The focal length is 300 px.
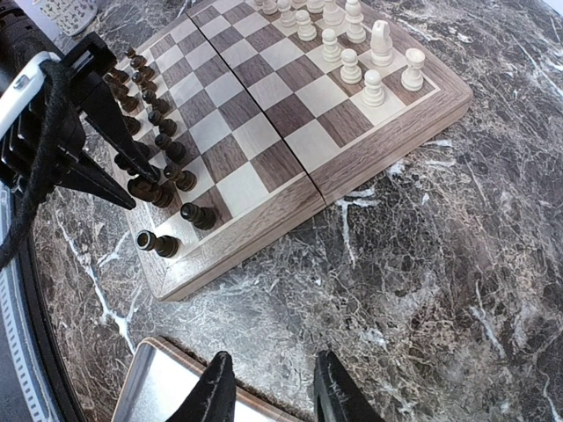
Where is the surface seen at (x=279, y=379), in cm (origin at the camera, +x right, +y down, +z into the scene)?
(0.4, 11.8, 19.0)

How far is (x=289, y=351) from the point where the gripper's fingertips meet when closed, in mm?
111

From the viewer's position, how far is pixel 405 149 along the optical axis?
0.633 feet

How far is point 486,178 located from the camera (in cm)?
18.5

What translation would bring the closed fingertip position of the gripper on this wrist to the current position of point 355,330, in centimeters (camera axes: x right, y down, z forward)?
(5.5, 2.7, 9.3)

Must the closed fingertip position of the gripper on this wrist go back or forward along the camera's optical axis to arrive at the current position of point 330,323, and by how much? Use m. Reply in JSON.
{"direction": "forward", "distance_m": 0.099}

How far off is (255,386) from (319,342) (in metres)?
0.06

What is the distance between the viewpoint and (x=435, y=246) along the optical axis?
18.5cm

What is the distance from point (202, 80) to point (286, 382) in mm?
258

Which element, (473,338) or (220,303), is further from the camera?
(220,303)

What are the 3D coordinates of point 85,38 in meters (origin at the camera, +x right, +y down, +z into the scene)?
(-0.104, -0.096, 0.125)

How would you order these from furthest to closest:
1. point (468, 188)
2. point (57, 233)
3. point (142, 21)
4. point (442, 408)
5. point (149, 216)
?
point (142, 21) > point (57, 233) > point (149, 216) > point (468, 188) > point (442, 408)

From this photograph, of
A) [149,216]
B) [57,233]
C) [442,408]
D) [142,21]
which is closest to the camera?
[442,408]

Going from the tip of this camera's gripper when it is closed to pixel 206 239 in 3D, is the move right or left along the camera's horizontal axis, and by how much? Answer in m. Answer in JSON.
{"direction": "left", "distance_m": 0.047}

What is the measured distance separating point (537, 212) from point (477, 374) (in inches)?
4.94

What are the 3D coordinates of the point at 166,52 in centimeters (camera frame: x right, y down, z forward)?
(-11.6, -17.3, 28.2)

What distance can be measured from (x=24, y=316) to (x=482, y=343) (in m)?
0.48

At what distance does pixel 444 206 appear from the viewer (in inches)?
7.48

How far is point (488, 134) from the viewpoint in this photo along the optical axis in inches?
7.54

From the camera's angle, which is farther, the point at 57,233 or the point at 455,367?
the point at 57,233

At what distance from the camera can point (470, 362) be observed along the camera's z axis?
0.512ft

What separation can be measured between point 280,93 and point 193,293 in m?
0.17

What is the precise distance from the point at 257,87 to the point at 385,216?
14.2cm

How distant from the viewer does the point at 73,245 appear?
28.1 centimetres

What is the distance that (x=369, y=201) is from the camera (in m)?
0.21

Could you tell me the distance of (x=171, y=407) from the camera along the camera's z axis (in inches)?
7.98
